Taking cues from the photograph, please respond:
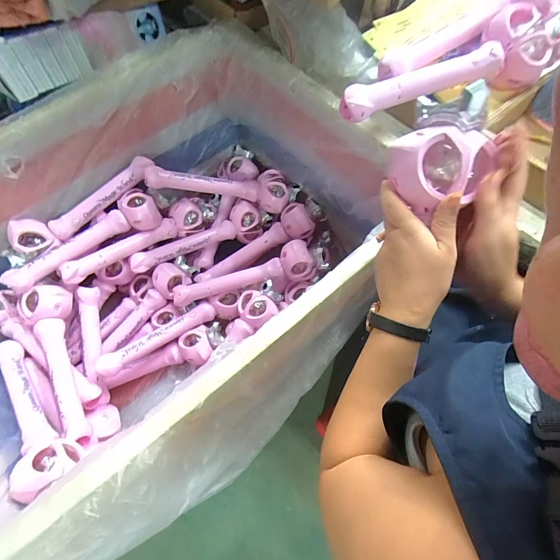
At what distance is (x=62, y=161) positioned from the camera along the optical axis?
67.5 centimetres

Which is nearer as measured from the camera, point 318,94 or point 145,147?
point 318,94

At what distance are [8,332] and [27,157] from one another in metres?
0.36

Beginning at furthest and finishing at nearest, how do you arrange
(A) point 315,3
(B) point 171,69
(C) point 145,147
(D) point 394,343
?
(C) point 145,147, (B) point 171,69, (A) point 315,3, (D) point 394,343

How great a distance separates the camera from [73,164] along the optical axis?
2.266 feet

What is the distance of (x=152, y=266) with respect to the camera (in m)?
0.79

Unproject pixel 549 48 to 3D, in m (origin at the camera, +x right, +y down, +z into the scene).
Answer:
(0.418, -0.357, 0.479)

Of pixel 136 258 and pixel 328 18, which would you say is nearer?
pixel 328 18

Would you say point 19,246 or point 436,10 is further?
point 19,246

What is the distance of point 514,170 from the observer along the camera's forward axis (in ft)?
0.92

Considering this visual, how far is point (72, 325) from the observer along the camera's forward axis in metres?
0.78

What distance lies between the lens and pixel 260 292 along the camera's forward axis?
2.450ft

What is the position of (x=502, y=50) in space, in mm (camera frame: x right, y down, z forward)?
(343, -353, 482)

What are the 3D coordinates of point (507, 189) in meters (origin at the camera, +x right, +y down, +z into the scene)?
(0.209, -0.082, 0.281)

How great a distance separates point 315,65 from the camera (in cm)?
58.6

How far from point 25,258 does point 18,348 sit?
0.19 metres

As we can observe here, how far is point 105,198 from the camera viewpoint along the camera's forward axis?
74.9 centimetres

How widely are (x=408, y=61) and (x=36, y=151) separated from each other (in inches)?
26.89

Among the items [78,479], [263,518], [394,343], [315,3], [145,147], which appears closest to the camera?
[394,343]

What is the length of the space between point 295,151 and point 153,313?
0.50m

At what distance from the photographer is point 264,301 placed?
72.7cm

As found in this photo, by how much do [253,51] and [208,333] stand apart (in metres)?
0.60

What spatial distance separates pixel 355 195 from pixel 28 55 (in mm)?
611
